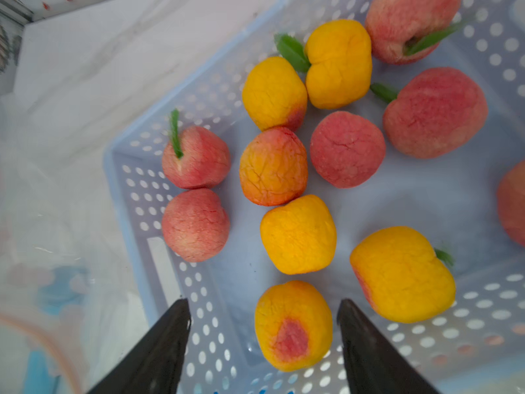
Compute the lateral displacement of the yellow peach at 293,326 from the center of the fingertips. (Unit: millimetres)

23 millimeters right

To point my fingers straight at the yellow peach at 293,326, up or down in my image?

Down

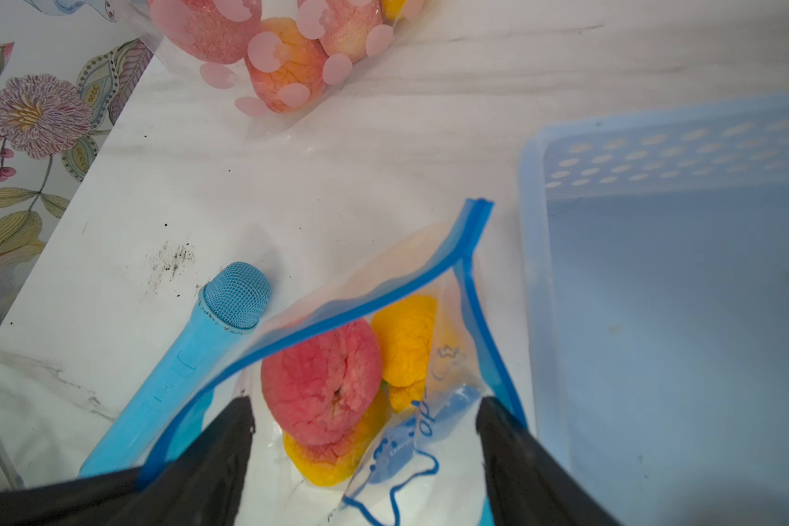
Compute the lateral displacement of the peach at 321,388 from the center of the fingertips. (Unit: millimetres)

20 millimeters left

